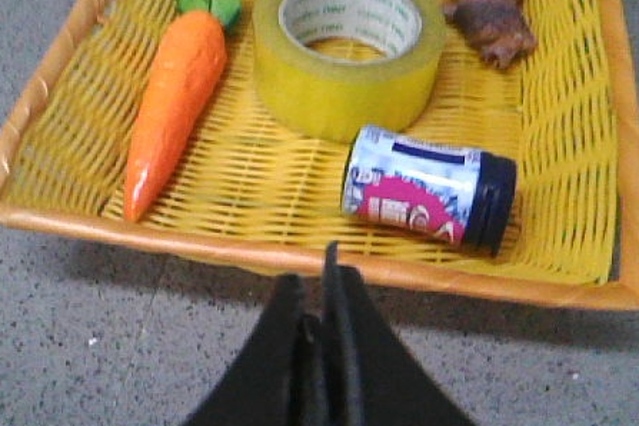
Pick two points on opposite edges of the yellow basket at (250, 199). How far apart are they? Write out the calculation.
Physical size ≈ 29.8 cm
Opposite edges: (71, 10), (632, 75)
Apparent size = sqrt((632 - 71)^2 + (75 - 10)^2) = 565 px
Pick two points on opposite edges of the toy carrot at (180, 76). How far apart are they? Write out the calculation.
Physical size ≈ 3.7 cm
Opposite edges: (152, 66), (213, 89)
Apparent size = sqrt((213 - 152)^2 + (89 - 66)^2) = 65 px
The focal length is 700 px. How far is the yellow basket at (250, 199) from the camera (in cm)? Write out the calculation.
Distance = focal length * physical size / apparent size = 700 * 29.8 / 565 = 36.9 cm
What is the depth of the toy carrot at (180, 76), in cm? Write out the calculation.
Distance = focal length * physical size / apparent size = 700 * 3.7 / 65 = 39.8 cm
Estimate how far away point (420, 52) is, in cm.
38.4
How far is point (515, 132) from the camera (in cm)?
40.9
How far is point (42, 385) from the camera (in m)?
0.32
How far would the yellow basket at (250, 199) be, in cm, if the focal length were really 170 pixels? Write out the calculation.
Distance = focal length * physical size / apparent size = 170 * 29.8 / 565 = 9.0 cm
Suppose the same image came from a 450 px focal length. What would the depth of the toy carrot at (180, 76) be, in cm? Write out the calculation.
Distance = focal length * physical size / apparent size = 450 * 3.7 / 65 = 25.6 cm
